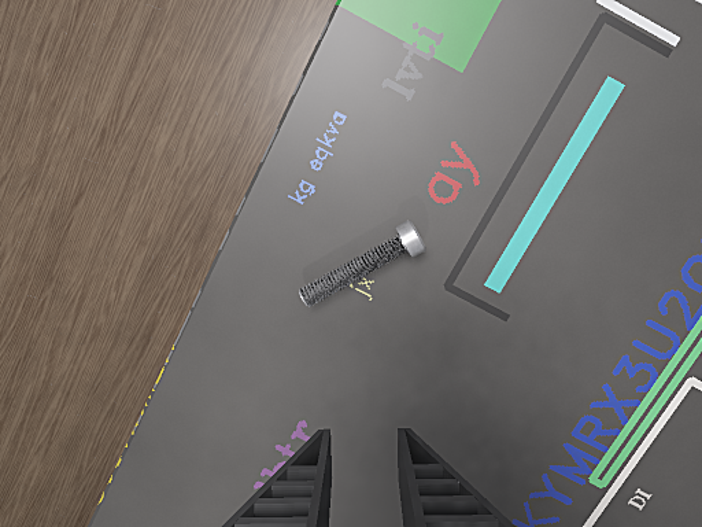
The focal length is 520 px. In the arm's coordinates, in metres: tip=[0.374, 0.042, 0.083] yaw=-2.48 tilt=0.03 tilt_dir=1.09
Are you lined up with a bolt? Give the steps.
Bolt: pixel (364, 264)
Going straight down, the gripper lands at: (369, 320)
Error right in the picture ≈ -0.001 m
Error up in the picture ≈ 0.029 m
Picture right, in the arm's axes = (cos(yaw), sin(yaw)) = (cos(-2.48), sin(-2.48)) = (-0.789, -0.614)
Picture up, in the arm's axes = (-sin(yaw), cos(yaw)) = (0.614, -0.789)
Move = error right · picture right + error up · picture up = -0.001 · (-0.789, -0.614) + 0.029 · (0.614, -0.789) = (0.019, -0.022) m
Target = tip + move = (0.374, 0.042) + (0.019, -0.022) = (0.393, 0.020) m
Distance to move = √(0.019² + (-0.022)²) = 0.029 m
Lined up (within 0.02 m)? 0.029 ≥ 0.02, so no
